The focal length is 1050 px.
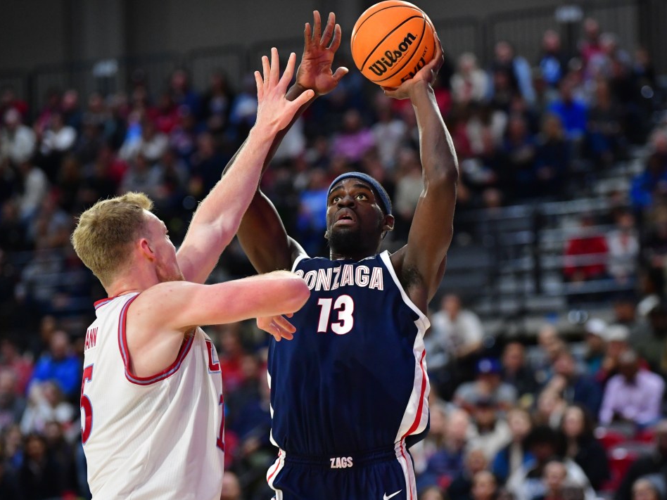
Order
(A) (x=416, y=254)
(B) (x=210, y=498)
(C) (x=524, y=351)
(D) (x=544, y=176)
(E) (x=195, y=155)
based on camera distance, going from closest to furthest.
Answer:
(B) (x=210, y=498), (A) (x=416, y=254), (C) (x=524, y=351), (D) (x=544, y=176), (E) (x=195, y=155)

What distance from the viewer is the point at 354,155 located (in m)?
16.6

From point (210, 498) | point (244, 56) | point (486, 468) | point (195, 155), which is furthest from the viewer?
point (244, 56)

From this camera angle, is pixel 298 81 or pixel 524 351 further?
pixel 524 351

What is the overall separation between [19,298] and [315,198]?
516cm

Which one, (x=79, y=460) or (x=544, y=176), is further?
(x=544, y=176)

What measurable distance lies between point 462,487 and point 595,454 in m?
1.26

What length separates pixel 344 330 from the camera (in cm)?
475

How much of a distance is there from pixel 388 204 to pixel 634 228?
28.6 ft

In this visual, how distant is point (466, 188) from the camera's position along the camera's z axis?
601 inches

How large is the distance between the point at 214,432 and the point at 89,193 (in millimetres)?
14411

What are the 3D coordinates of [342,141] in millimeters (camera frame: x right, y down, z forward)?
(143, -1758, 17047)

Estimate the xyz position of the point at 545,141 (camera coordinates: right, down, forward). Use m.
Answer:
(3.10, -1.58, 15.35)

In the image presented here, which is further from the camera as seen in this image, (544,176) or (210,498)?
(544,176)

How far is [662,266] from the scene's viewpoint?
1255cm

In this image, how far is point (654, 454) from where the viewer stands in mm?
9664

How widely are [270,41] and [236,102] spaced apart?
375cm

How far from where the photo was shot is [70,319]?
1659cm

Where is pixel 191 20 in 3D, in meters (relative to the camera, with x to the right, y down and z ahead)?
(-3.24, -5.23, 23.91)

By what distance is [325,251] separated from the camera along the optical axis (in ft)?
48.9

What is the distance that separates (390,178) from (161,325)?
1177 centimetres

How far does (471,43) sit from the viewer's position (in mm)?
20516

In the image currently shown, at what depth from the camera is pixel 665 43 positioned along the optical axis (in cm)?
1848
